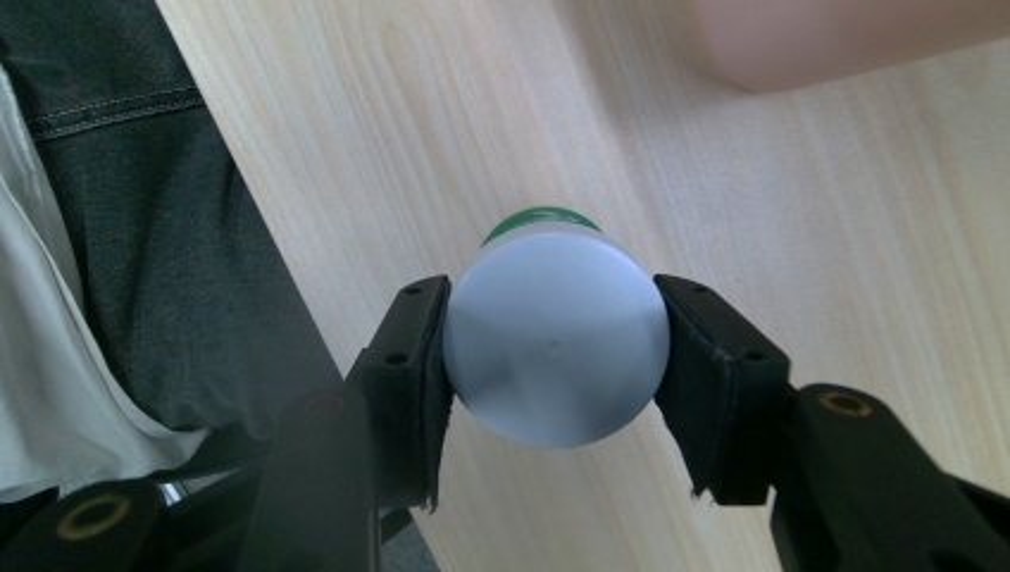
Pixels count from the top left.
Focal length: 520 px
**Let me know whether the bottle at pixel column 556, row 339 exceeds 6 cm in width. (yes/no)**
No

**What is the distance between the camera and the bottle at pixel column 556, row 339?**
88 mm

